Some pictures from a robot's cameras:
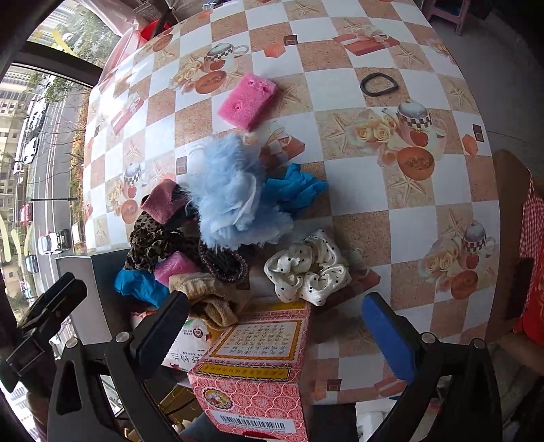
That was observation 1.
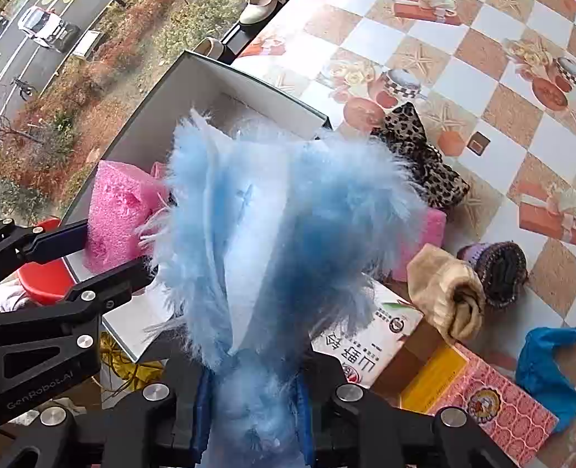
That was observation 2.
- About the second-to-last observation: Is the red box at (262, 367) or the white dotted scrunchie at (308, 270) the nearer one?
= red box
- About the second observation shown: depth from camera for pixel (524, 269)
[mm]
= 231
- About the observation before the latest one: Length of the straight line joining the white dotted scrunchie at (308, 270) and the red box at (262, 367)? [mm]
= 114
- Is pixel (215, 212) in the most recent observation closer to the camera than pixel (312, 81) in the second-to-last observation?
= Yes.
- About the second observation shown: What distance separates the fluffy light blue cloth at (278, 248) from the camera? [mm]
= 79
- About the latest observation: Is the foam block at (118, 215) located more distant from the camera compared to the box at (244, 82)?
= No.
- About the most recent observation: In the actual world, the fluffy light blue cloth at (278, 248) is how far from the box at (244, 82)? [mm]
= 306
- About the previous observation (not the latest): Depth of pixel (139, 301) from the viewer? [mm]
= 253
